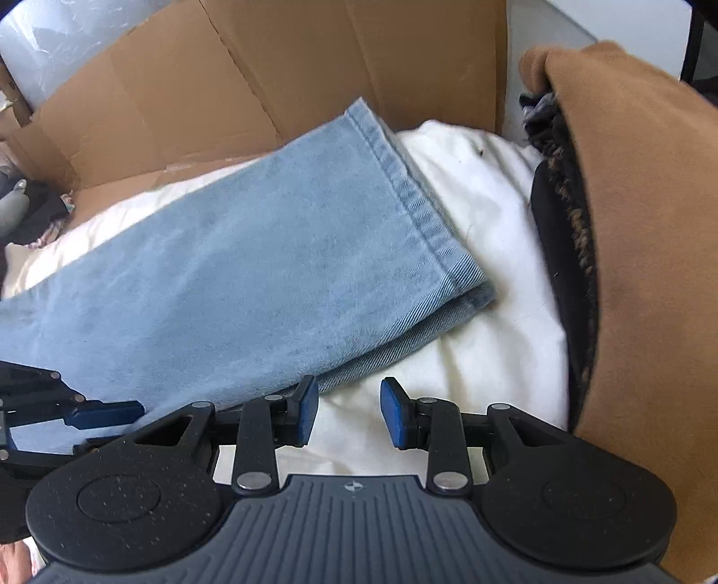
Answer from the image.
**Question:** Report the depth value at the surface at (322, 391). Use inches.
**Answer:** 7.2 in

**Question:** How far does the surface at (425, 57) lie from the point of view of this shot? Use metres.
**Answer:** 0.212 m

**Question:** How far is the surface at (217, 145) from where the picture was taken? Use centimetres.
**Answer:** 35.9 cm

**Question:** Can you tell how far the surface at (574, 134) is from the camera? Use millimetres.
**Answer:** 90 mm

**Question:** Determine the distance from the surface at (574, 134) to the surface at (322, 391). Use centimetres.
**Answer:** 17.4 cm

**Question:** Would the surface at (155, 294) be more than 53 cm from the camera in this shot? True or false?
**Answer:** false

